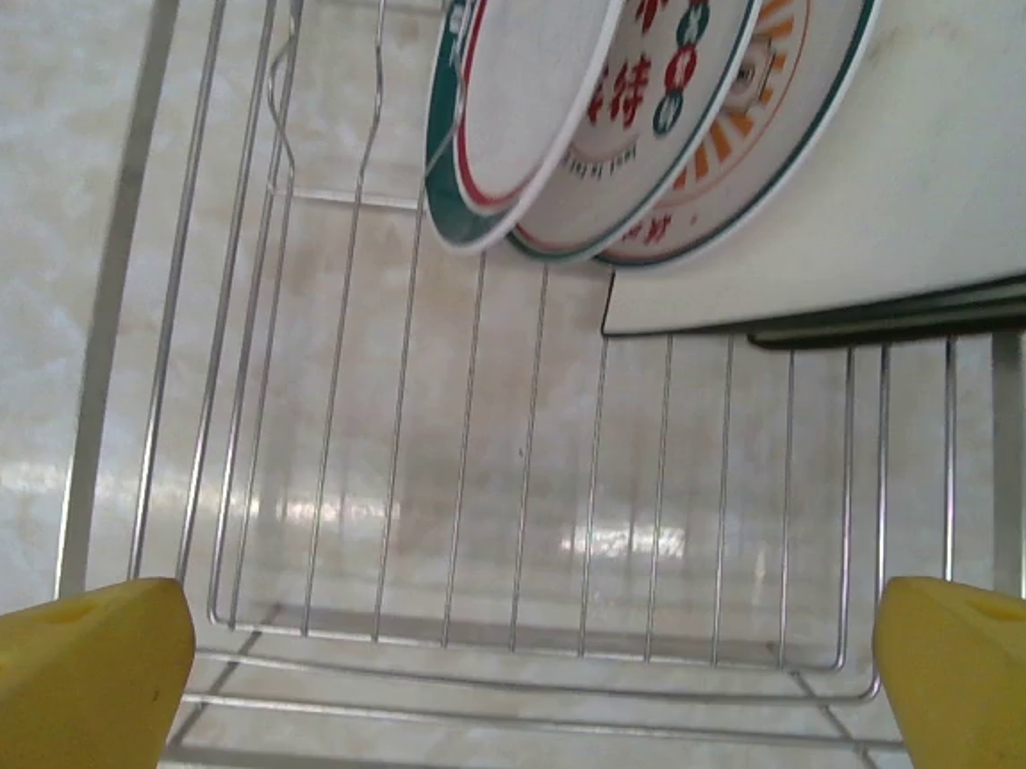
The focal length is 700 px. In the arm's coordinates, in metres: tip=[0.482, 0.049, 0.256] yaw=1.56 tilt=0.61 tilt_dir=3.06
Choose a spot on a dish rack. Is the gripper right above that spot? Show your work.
Dish rack: pixel (316, 502)
Where the gripper would land: (503, 506)
Offset right in the picture ≈ -0.088 m
Offset up in the picture ≈ 0.002 m
Picture right, in the arm's axes = (cos(yaw), sin(yaw)) = (cos(1.56), sin(1.56)) = (0.011, 1.000)
Picture up, in the arm's axes = (-sin(yaw), cos(yaw)) = (-1.000, 0.011)
Move = offset right × picture right + offset up × picture up = -0.088 × (0.011, 1.000) + 0.002 × (-1.000, 0.011) = (-0.003, -0.088) m
Target = tip + move = (0.482, 0.049) + (-0.003, -0.088) = (0.479, -0.039) m
Distance to move = √((-0.003)² + (-0.088)²) = 0.088 m
Lined up (within 0.02 m)? 0.088 ≥ 0.02, so no
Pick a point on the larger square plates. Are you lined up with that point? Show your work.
Larger square plates: pixel (976, 109)
Where the gripper would land: (503, 506)
Offset right in the picture ≈ 0.128 m
Offset up in the picture ≈ 0.115 m
Picture right, in the arm's axes = (cos(yaw), sin(yaw)) = (cos(1.56), sin(1.56)) = (0.011, 1.000)
Picture up, in the arm's axes = (-sin(yaw), cos(yaw)) = (-1.000, 0.011)
Move = offset right × picture right + offset up × picture up = 0.128 × (0.011, 1.000) + 0.115 × (-1.000, 0.011) = (-0.114, 0.129) m
Target = tip + move = (0.482, 0.049) + (-0.114, 0.129) = (0.368, 0.178) m
Distance to move = √((-0.114)² + 0.129²) = 0.172 m
Lined up (within 0.02 m)? 0.172 ≥ 0.02, so no
